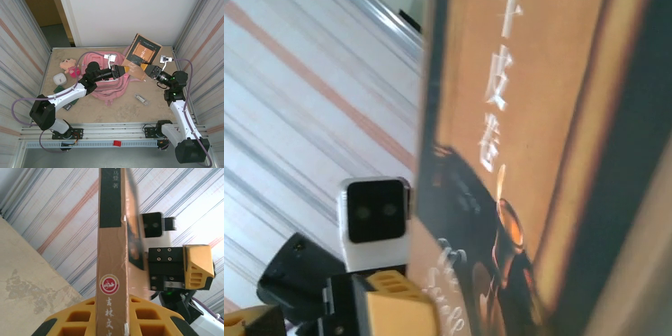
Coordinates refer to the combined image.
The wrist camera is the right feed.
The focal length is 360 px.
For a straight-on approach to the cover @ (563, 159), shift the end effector 3 cm right and 5 cm up.
